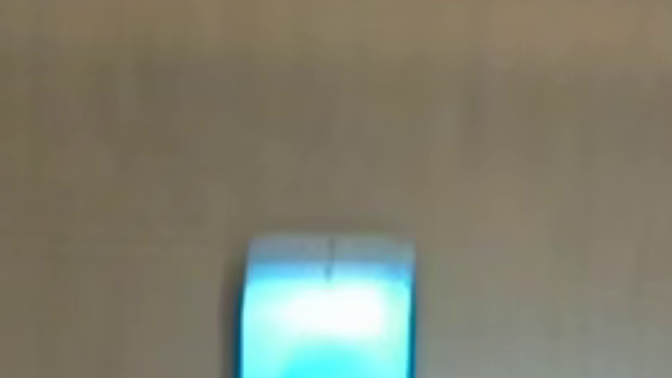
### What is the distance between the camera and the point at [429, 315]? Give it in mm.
359 millimeters

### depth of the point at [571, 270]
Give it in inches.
14.9 inches

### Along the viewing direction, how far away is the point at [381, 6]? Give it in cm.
35.6 centimeters

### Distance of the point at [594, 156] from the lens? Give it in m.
0.384 meters

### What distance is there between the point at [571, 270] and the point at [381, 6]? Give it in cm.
14.2 centimeters

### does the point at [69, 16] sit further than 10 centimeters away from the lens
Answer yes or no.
yes

